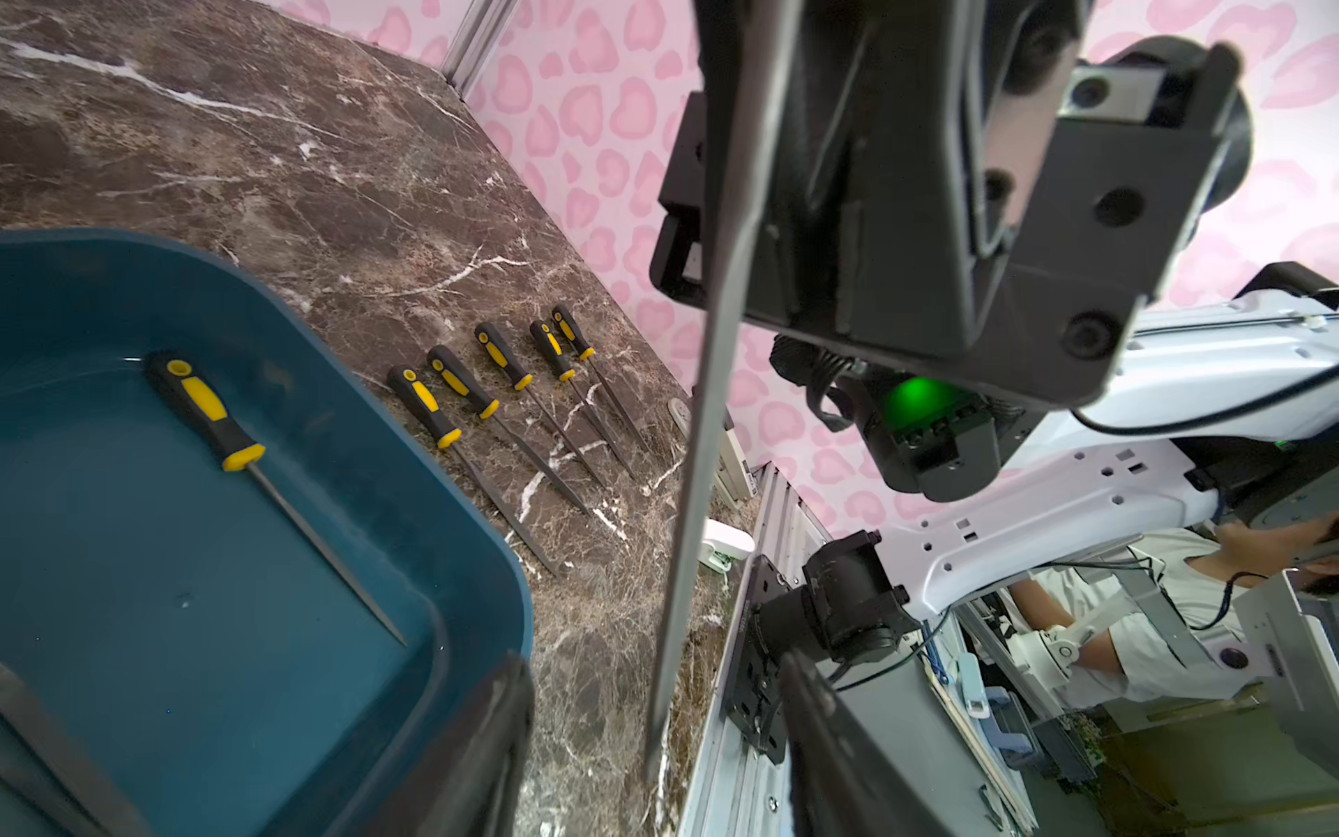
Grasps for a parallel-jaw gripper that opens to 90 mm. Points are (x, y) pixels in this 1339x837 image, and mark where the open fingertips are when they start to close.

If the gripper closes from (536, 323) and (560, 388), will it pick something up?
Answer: No

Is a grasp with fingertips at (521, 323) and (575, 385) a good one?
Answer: Yes

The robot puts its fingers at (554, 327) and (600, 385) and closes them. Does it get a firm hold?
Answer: No

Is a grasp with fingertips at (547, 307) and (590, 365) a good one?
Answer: Yes

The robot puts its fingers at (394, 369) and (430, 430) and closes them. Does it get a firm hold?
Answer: No

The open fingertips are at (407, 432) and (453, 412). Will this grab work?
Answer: Yes

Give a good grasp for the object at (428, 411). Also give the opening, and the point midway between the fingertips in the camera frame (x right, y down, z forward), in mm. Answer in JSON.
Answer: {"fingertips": [[396, 425], [455, 411]], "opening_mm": 47, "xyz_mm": [-157, 1, 326]}

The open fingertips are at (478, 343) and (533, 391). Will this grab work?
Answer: No

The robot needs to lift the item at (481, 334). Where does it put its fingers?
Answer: [[485, 378], [525, 358]]

